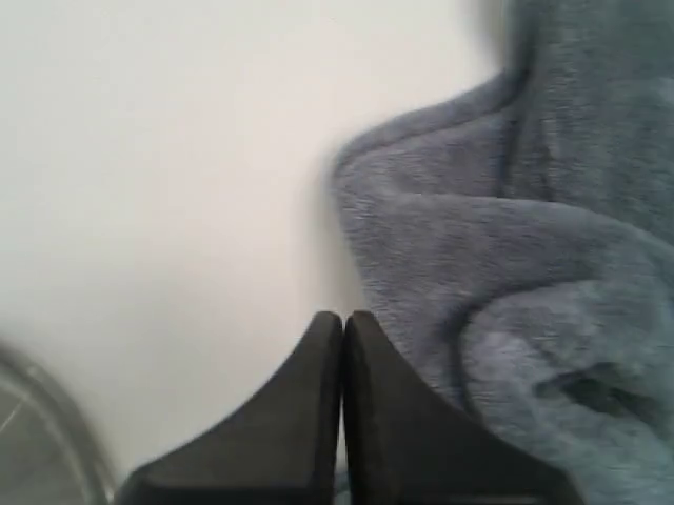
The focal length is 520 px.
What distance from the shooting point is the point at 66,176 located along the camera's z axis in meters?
0.28

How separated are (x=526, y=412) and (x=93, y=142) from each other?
0.809ft

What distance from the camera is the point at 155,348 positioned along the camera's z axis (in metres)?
0.27

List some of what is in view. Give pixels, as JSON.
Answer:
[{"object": "towel", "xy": [507, 262]}]

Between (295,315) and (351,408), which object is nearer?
(351,408)

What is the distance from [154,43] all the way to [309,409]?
0.26 meters

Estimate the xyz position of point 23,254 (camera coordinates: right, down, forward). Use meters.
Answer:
(-0.168, 0.012, 0.283)

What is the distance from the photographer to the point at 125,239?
275 mm

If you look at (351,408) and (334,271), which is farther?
(334,271)

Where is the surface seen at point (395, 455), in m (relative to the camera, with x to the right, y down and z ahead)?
(0.007, 0.026, 0.061)

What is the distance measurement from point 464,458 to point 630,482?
0.15 meters

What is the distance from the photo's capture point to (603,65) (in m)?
0.21

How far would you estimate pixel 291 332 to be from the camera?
259mm

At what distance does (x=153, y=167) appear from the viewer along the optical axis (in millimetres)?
275

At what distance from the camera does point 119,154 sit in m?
0.28

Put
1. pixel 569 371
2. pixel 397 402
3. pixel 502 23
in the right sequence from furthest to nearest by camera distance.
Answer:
pixel 502 23
pixel 569 371
pixel 397 402

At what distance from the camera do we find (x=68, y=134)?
0.28m

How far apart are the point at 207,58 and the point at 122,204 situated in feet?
0.29
